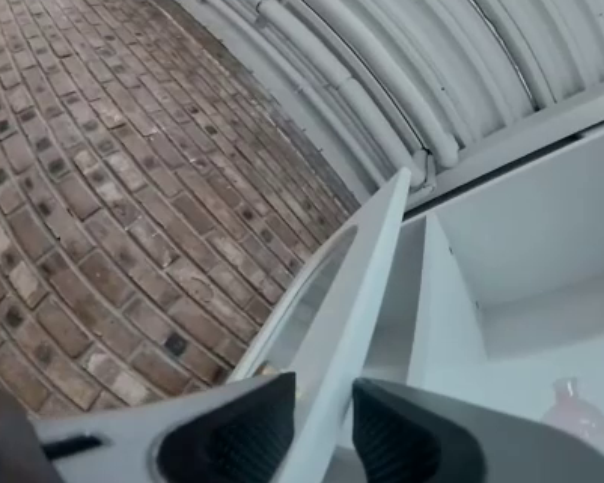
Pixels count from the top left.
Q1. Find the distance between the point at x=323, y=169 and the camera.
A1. 97.7 cm from the camera.

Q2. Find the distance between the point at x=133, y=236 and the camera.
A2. 42.0 cm from the camera.

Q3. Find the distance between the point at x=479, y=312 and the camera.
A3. 32.9 cm from the camera.

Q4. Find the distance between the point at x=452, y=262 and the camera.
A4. 29.0 cm from the camera.

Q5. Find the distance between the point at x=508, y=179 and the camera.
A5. 23.7 cm from the camera.

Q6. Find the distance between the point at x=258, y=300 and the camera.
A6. 54.4 cm from the camera.

